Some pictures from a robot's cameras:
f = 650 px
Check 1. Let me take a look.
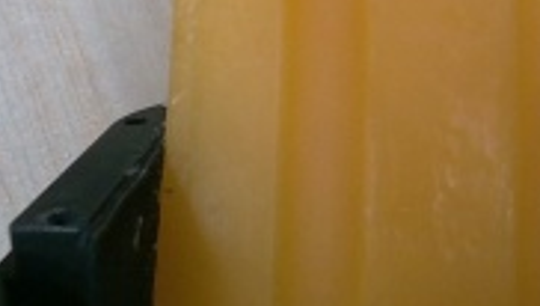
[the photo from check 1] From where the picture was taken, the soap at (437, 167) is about 0.076 meters away.
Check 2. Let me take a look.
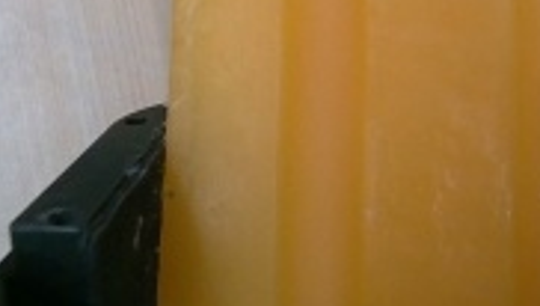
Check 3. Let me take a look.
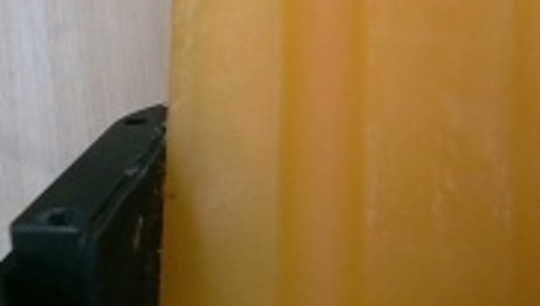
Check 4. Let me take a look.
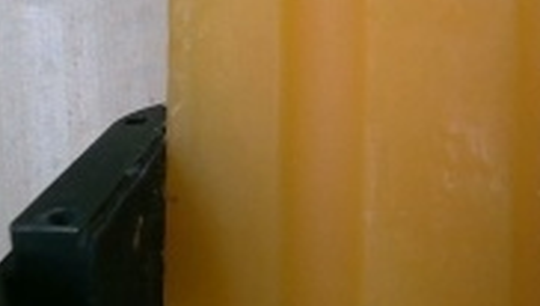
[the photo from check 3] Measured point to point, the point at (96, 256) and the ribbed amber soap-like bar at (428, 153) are 0.038 meters apart.
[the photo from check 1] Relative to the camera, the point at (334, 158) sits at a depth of 0.078 meters.
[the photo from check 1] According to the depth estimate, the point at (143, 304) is 0.080 meters from the camera.
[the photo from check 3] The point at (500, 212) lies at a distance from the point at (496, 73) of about 0.017 meters.
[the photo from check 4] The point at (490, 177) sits 0.077 meters from the camera.
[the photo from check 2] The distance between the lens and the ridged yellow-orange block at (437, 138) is 0.077 meters.
